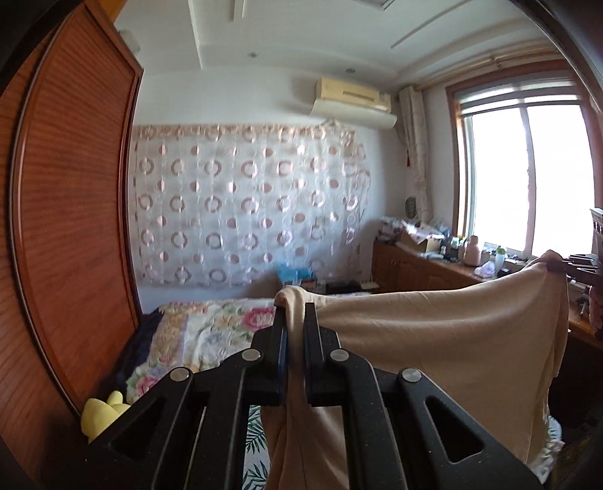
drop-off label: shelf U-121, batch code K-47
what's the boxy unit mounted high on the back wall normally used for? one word cooling
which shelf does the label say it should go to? shelf U-121
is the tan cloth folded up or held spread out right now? held spread out
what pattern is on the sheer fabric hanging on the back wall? rings and dots
Estimate how far from the lens the bedspread at (214, 331) is. 1.02 m
Give the depth of the curtain at (245, 210) relative to the camera. 1.87 m
The surface at (387, 157) — depth? 2.10 m
